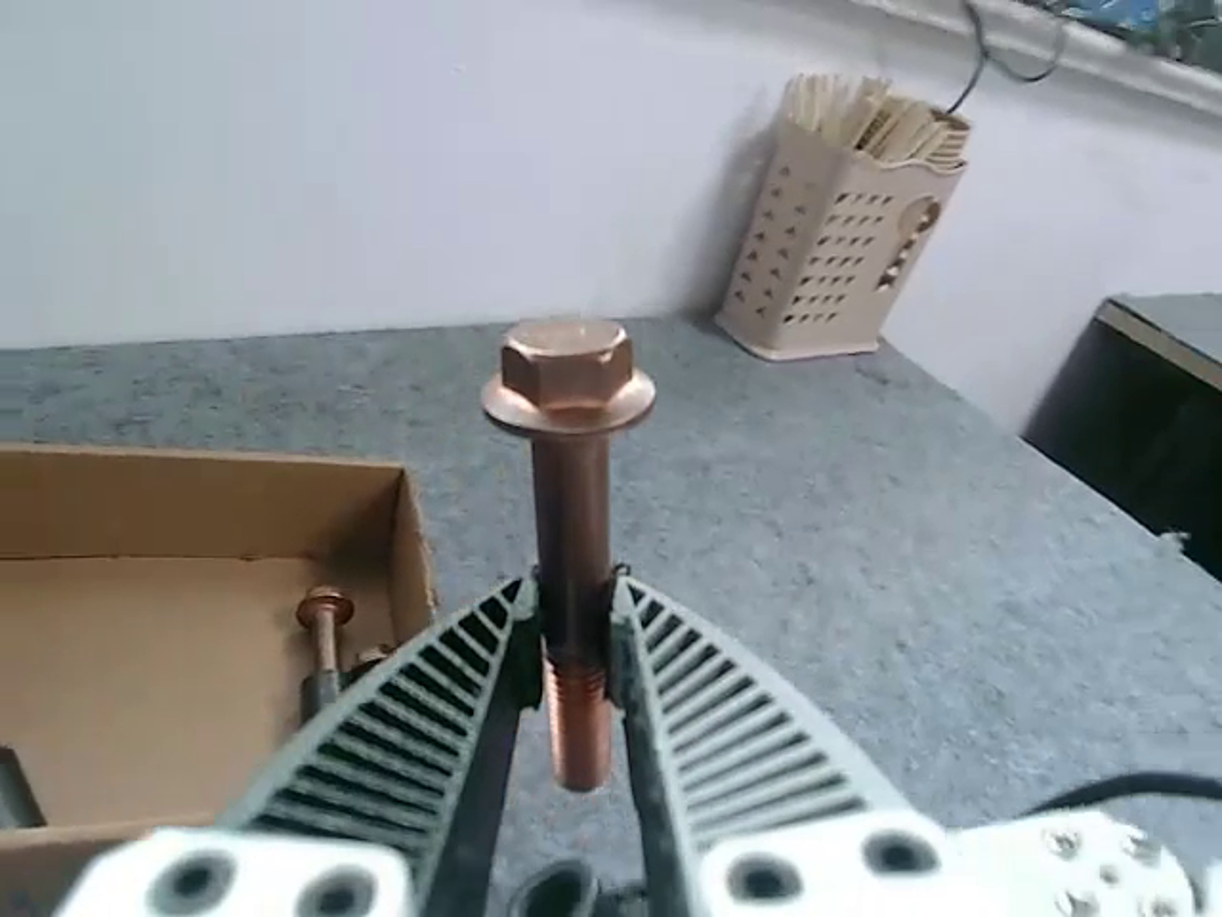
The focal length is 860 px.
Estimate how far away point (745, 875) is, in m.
0.076
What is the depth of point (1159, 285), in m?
0.861
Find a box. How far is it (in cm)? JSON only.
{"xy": [159, 568], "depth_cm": 33.1}
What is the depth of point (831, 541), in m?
0.478
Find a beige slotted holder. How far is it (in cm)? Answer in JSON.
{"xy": [842, 220], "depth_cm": 53.2}
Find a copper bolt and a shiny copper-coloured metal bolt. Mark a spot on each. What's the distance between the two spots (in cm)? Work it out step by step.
Copper bolt: pixel (325, 610), depth ≈ 32.7 cm
Shiny copper-coloured metal bolt: pixel (566, 390), depth ≈ 10.0 cm
Gap across the image ≈ 12.2 cm
Depth gap = 32.7 − 10.0 = 22.7 cm
Straight-line distance = √(gap across the image² + depth gap²) = √(12.2² + 22.7²) = 25.8 cm
